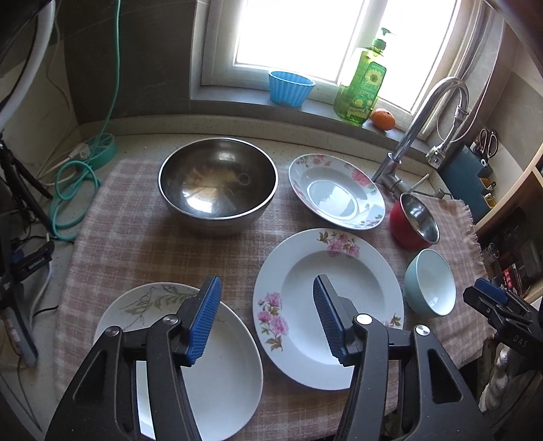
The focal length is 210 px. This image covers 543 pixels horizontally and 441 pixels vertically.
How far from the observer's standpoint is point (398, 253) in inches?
11.69

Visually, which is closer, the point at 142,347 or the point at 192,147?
the point at 142,347

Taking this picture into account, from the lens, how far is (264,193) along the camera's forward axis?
0.245 metres

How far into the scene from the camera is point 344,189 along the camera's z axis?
1.142 feet

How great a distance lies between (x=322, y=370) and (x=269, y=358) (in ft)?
0.192

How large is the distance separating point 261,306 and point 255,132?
373 mm

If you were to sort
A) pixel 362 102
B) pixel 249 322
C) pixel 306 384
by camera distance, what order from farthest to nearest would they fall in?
pixel 362 102
pixel 249 322
pixel 306 384

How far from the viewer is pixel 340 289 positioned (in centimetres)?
24.5

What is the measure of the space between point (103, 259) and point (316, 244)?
0.904 feet

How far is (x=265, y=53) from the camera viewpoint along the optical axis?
1.290 feet

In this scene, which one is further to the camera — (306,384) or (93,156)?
(93,156)

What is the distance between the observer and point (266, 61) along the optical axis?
412mm

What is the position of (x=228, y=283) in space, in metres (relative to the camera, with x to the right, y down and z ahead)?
(-0.044, 0.064, 0.227)

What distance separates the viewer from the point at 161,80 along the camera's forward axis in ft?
1.023

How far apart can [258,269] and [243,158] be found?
0.143 meters

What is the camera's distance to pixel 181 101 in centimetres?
36.3

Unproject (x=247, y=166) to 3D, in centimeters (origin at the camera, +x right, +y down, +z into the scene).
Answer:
(-2.6, -7.9, 26.4)
